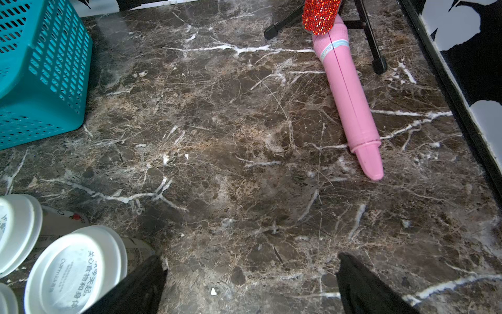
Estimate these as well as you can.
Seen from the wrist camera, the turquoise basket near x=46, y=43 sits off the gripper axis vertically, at 11 centimetres up.
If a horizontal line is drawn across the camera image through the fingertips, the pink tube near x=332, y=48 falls above it.
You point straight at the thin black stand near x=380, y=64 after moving 19 centimetres right and 9 centimetres up.
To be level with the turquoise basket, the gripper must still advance 21 centimetres.
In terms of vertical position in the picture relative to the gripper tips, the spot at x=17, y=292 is further down.
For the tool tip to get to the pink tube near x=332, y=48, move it 11 centimetres right, 11 centimetres up and 22 centimetres forward.
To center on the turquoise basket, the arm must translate left.
